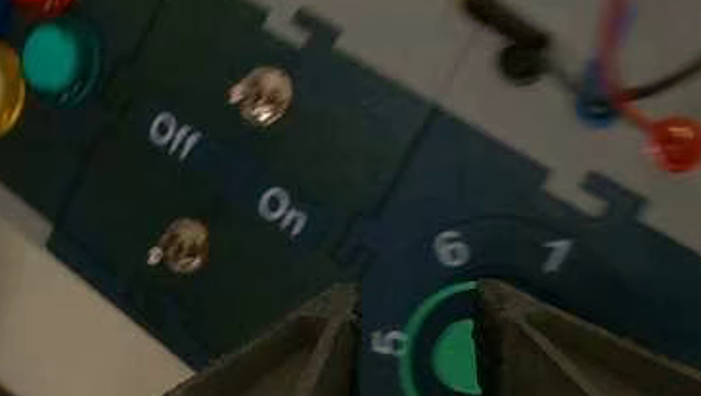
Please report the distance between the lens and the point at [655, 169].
Around 210 mm
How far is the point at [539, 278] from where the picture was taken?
Around 221 mm
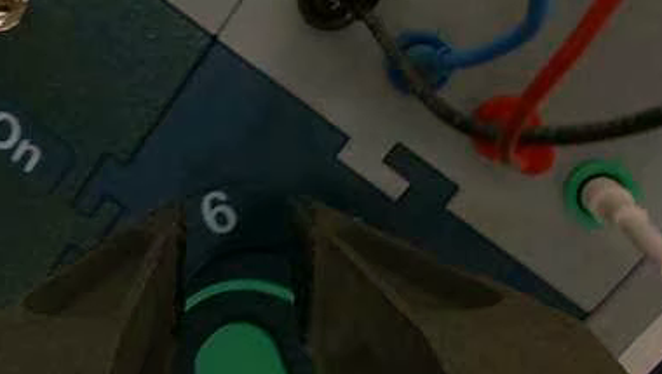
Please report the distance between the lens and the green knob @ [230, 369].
Around 161 mm
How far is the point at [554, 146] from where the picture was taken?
Around 168 mm
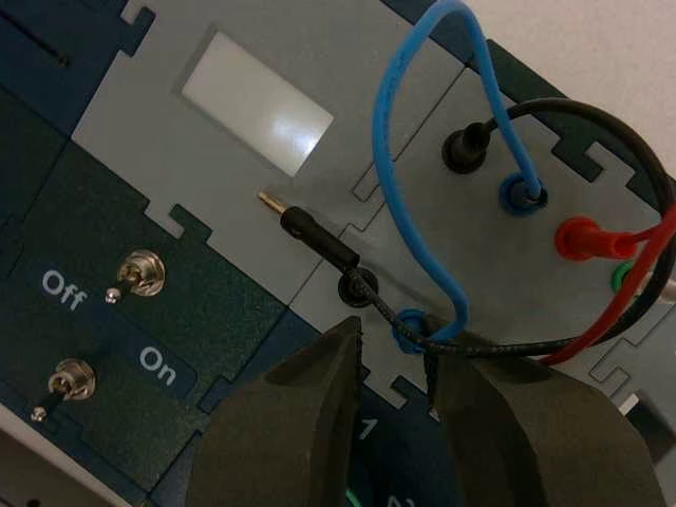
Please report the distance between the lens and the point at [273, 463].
Around 70 mm
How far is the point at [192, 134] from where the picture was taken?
Around 162 mm
